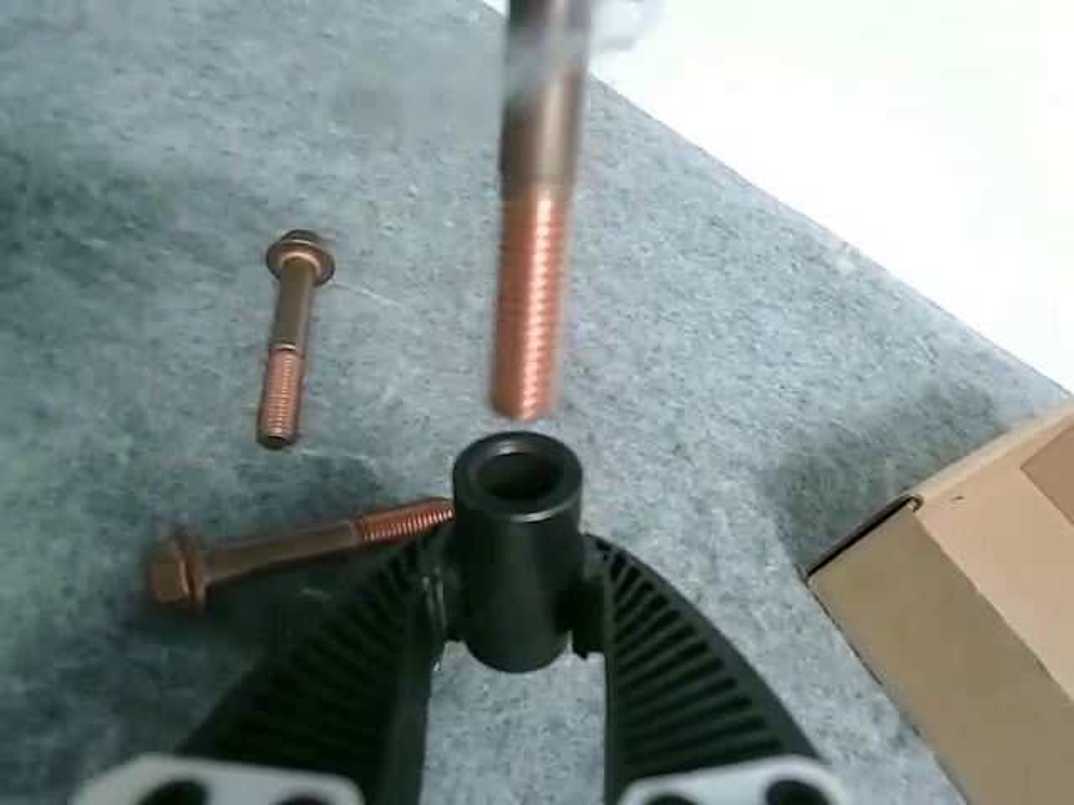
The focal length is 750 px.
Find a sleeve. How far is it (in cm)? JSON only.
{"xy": [517, 555], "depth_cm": 10.5}
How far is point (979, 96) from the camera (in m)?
0.343
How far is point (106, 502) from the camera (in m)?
0.177
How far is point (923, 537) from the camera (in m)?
0.204
